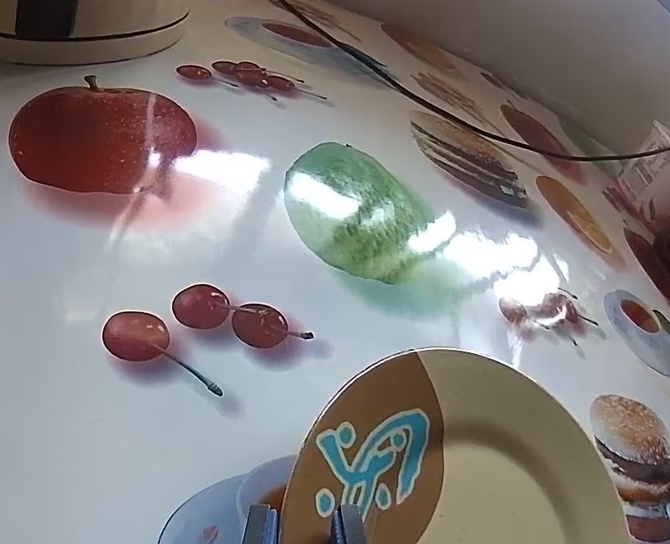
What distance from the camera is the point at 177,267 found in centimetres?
16.8

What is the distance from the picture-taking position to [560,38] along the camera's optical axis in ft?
1.540

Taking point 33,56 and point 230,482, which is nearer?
point 230,482

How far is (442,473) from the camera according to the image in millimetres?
151

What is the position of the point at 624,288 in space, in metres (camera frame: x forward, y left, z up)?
(0.330, -0.212, -0.001)

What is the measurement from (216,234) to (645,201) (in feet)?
1.487

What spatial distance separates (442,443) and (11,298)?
14.7cm

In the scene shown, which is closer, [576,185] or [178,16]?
[178,16]

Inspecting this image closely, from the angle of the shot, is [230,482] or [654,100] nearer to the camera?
[230,482]

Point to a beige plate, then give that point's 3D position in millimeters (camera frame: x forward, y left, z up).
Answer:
(508, 483), at (159, -63, -72)

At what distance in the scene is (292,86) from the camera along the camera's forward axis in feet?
0.938

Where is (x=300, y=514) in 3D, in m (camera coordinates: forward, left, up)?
(0.114, 0.008, -0.060)

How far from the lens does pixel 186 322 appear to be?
0.156 m

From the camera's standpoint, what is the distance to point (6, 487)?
101 mm

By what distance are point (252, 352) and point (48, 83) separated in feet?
0.562

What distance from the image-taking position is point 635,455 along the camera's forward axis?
0.729 ft

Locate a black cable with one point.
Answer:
(458, 120)

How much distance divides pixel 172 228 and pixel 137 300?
3.5 cm

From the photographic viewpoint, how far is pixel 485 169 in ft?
1.077
